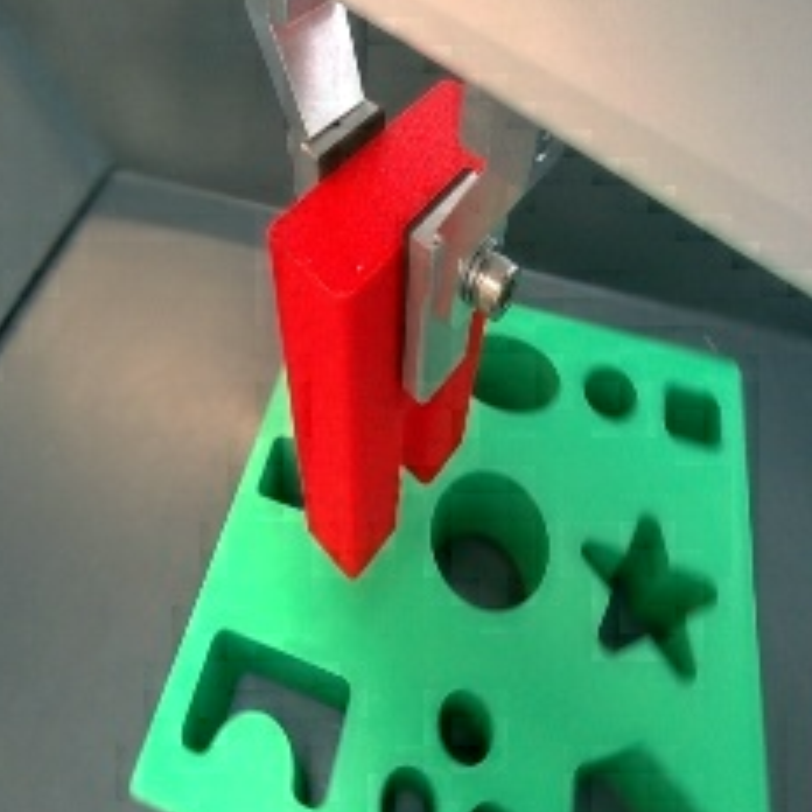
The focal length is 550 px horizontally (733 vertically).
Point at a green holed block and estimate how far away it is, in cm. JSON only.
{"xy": [568, 607], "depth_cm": 23.2}
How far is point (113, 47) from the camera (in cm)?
39.0
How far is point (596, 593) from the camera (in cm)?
23.4
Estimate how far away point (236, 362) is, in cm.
36.0
